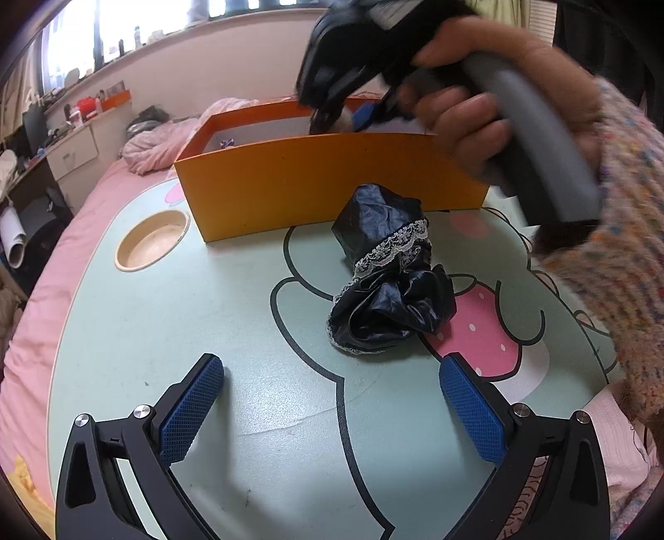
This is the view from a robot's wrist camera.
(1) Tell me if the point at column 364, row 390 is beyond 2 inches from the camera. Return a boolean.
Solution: true
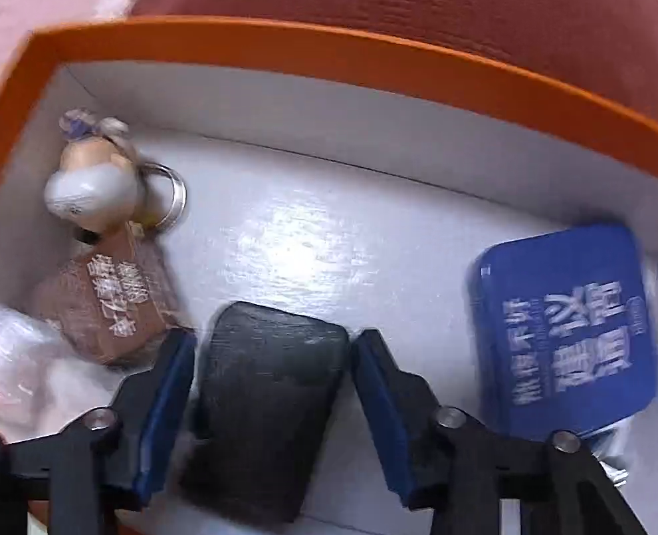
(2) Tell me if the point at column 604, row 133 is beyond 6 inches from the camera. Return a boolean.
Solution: false
